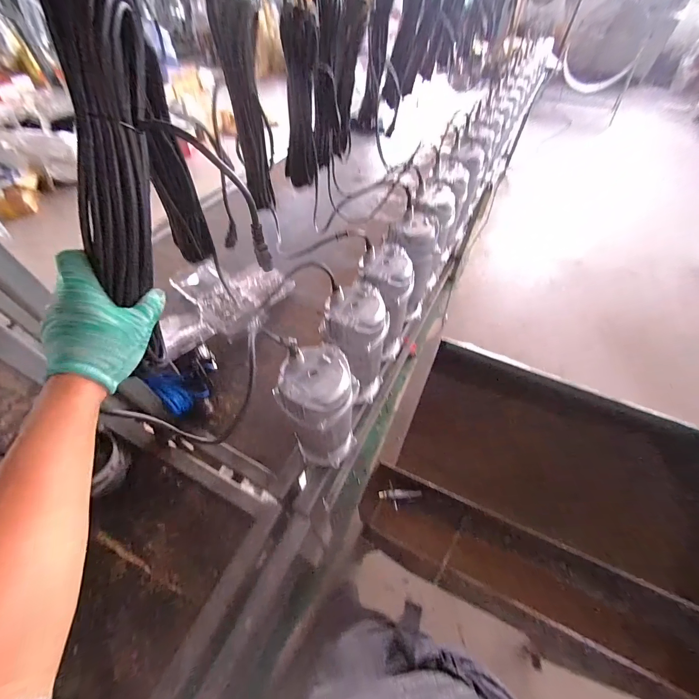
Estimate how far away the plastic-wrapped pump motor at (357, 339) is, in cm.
71.5
